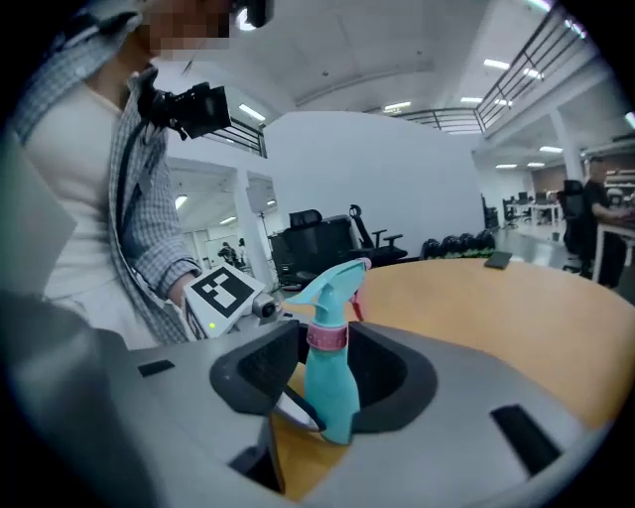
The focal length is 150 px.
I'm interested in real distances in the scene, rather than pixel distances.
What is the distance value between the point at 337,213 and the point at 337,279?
2.547 m

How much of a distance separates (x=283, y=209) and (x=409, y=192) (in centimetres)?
233.9

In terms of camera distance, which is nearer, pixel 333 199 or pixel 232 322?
pixel 232 322

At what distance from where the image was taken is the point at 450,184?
186.5cm

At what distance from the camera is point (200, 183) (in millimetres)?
2480

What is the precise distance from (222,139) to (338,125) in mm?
2438

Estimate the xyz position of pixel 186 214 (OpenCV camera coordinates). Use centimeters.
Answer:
(-363.1, -94.7, 316.0)

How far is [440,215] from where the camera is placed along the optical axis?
2.016m

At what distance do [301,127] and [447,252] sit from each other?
11.597 ft

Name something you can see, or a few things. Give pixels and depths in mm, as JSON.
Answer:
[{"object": "pink collar", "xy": [327, 337], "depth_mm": 103}]

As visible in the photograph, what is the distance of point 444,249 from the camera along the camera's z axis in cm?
192.7

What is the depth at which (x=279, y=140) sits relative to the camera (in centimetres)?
275.9

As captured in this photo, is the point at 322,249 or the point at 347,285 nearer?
the point at 347,285

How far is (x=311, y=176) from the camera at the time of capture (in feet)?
8.600

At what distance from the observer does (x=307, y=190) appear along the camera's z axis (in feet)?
8.846

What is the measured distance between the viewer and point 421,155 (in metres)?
1.945

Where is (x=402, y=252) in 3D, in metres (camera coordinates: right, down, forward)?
(1.005, 0.031, 1.724)
